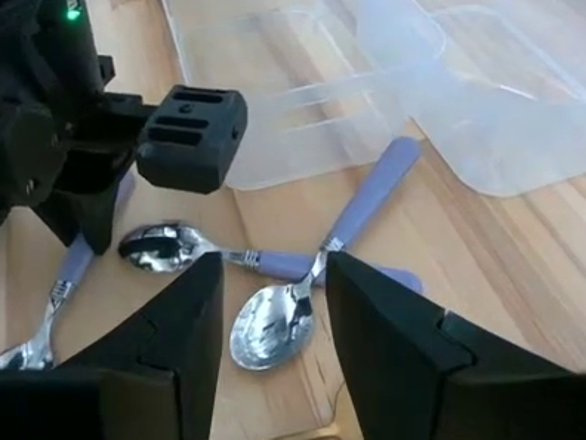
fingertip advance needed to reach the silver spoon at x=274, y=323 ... 10.7 centimeters.
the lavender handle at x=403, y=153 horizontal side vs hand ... Right.
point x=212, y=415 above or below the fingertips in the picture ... Below.
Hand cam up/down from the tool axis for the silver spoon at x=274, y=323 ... Down.
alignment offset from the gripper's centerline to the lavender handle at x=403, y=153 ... Right: 9.2 centimeters, then down: 2.9 centimeters.
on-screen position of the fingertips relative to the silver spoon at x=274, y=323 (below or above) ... Above.
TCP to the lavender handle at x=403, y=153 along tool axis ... 18.6 centimeters.
